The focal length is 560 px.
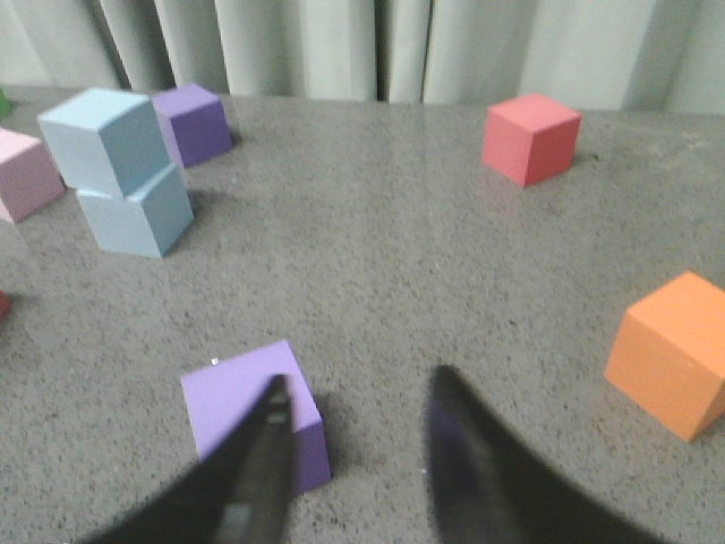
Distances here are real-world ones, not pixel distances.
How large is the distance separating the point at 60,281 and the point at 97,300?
47mm

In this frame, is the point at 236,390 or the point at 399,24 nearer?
the point at 236,390

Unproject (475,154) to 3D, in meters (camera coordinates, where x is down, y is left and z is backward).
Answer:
(-0.110, -0.122, -0.588)

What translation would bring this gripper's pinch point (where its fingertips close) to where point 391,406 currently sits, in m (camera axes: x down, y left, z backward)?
(0.062, -0.018, -0.239)

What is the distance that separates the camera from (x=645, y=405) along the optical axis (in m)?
0.343

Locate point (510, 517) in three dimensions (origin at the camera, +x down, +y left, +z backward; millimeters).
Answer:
(31, -18, -67)

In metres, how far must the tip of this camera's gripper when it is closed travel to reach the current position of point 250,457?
0.039

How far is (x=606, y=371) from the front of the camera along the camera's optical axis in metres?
0.362

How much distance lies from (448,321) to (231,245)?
0.203 m

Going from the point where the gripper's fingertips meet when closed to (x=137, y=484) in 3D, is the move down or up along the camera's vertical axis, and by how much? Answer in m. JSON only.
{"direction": "down", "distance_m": 0.098}

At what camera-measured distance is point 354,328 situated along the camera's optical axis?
1.341ft

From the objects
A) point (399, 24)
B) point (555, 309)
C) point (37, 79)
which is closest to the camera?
point (555, 309)

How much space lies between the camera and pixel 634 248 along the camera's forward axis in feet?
1.513

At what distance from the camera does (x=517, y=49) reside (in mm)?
663

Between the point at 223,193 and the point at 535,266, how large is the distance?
0.303m

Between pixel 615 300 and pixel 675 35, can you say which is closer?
pixel 615 300

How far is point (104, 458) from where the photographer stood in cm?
33.9

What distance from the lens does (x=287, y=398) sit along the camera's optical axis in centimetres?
10.0

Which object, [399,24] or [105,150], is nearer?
[105,150]

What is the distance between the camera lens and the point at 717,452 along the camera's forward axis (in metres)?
0.322

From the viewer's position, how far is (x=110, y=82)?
76.4cm

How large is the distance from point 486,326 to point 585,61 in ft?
1.297

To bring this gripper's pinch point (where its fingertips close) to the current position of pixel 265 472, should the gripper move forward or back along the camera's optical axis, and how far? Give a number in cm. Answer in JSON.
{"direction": "back", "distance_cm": 3.9}

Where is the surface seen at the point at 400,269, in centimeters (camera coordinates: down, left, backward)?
(0.8, -3.4, -45.6)

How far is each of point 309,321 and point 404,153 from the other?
256mm

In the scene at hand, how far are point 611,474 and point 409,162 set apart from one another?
35.8cm

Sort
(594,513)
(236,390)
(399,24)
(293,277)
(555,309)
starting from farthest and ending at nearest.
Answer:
(399,24) → (293,277) → (555,309) → (236,390) → (594,513)
